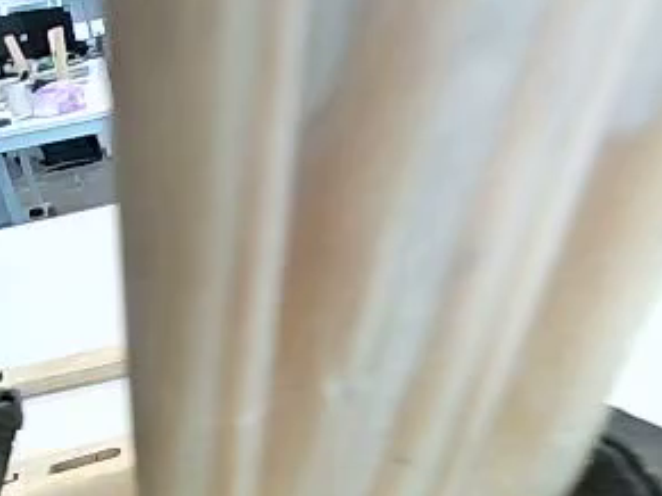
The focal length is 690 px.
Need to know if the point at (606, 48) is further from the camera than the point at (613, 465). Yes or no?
No
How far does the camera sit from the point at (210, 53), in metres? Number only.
0.044
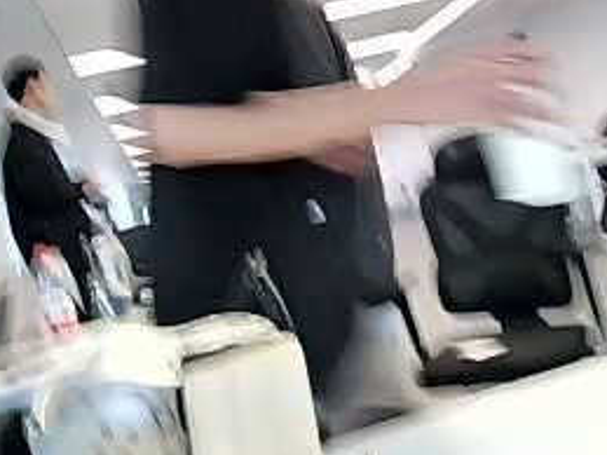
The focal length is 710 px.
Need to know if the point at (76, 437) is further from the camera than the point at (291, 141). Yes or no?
No
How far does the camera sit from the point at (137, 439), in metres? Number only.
0.297
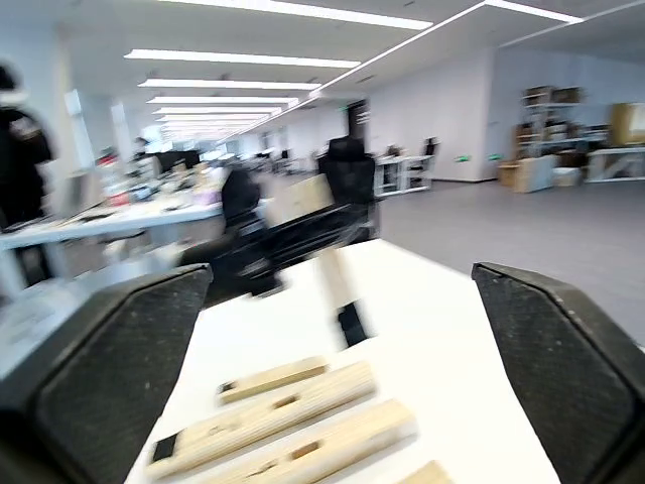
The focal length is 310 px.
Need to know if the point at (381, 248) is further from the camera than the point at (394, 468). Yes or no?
Yes
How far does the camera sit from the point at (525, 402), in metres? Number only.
0.074
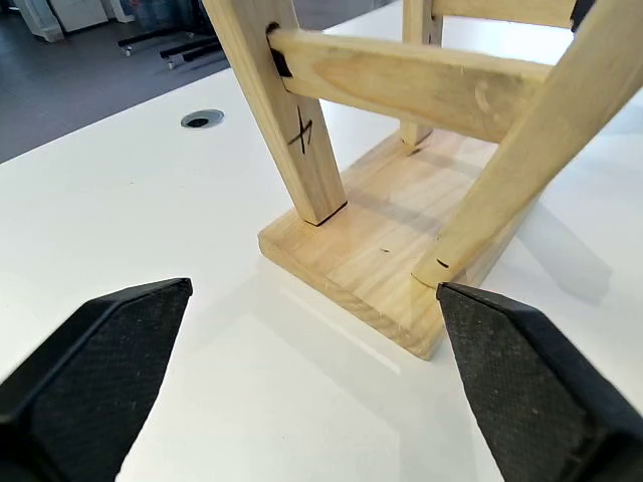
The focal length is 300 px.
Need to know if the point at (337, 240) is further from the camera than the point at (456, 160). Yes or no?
No
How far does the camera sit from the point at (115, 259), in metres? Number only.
0.244
